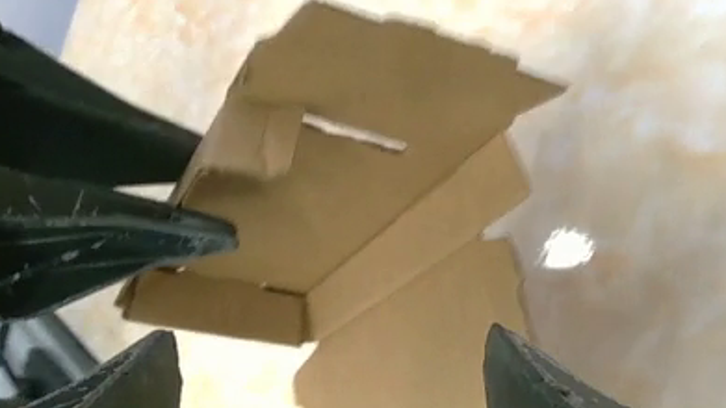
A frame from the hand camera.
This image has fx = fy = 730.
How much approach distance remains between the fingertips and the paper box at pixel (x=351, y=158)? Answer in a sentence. Depth-wise, along the approach, the paper box at pixel (x=351, y=158) lies in front of the fingers by 89 mm.
